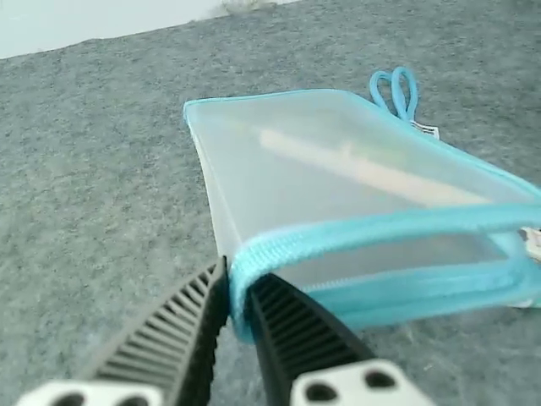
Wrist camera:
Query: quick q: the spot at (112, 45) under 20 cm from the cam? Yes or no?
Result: No
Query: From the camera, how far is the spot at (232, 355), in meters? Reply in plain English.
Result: The spot at (232, 355) has a depth from the camera of 0.184 m.
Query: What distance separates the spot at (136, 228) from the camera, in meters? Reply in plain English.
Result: The spot at (136, 228) sits 0.246 m from the camera.
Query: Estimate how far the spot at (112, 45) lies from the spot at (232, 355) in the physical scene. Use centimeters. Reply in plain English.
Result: The straight-line distance between the spot at (232, 355) and the spot at (112, 45) is 33.2 cm.
